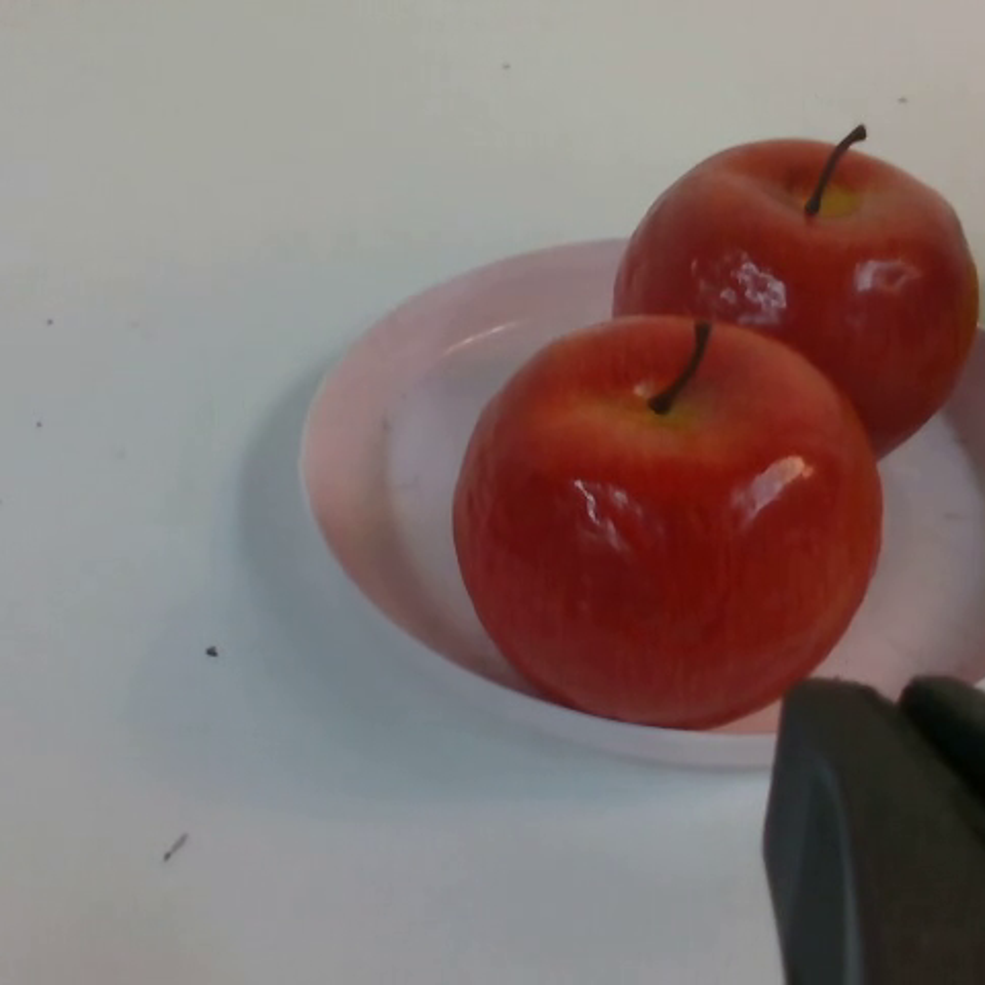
Q: More than 10 cm wide: is that true of the apple at (x=670, y=487)? Yes or no?
A: No
Q: How far into the scene is the apple at (x=670, y=487), counting from the camera (cm)? Just the number.
A: 21.3
Q: How much distance separates the camera from the pink plate (cm)? Just the number.
A: 28.9
